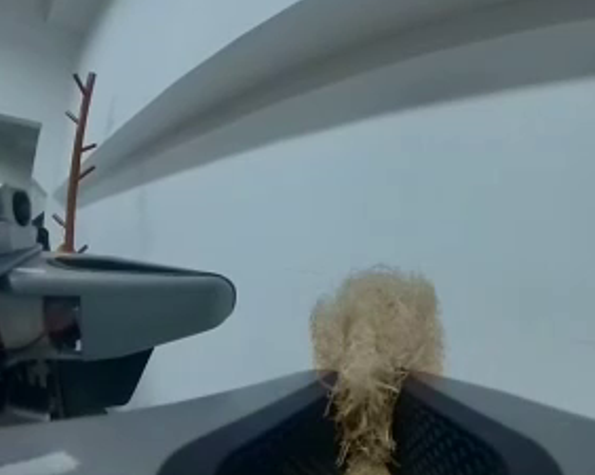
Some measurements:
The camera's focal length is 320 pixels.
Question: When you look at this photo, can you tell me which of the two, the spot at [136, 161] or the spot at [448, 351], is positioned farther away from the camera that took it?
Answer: the spot at [136, 161]

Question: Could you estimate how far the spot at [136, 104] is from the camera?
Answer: roughly 90.8cm

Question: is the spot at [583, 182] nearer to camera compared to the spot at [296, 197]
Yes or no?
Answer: yes

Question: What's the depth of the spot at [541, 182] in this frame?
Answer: roughly 32.2cm

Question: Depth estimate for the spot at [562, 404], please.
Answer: roughly 29.5cm

